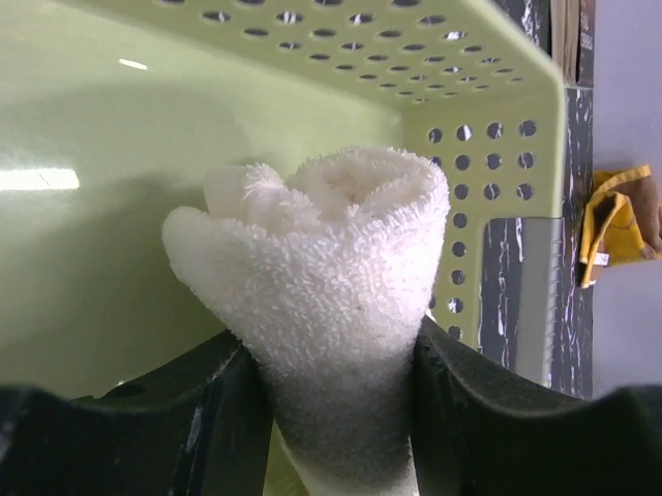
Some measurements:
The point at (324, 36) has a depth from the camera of 6 inches.
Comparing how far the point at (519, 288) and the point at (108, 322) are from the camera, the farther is the point at (519, 288).
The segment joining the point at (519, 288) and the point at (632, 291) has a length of 15 inches.
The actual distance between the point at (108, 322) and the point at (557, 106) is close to 8 inches.
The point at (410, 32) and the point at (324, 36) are 1 inch apart.
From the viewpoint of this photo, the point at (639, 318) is 26 inches away.
